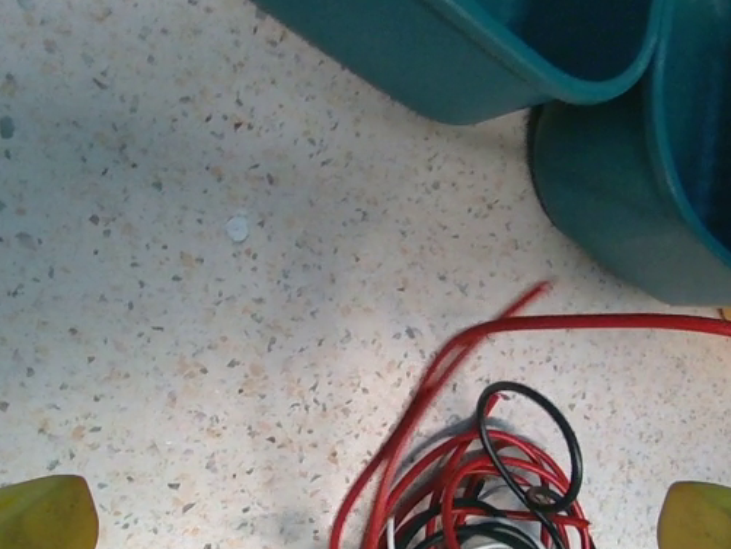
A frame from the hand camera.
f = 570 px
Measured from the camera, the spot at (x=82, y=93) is 15.3 cm away.
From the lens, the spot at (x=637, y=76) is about 18.2 cm away.
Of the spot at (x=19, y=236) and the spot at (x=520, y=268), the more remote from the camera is the spot at (x=520, y=268).
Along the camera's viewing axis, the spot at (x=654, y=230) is 21.0 cm out.
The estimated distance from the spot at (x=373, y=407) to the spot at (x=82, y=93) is 12.9 cm.
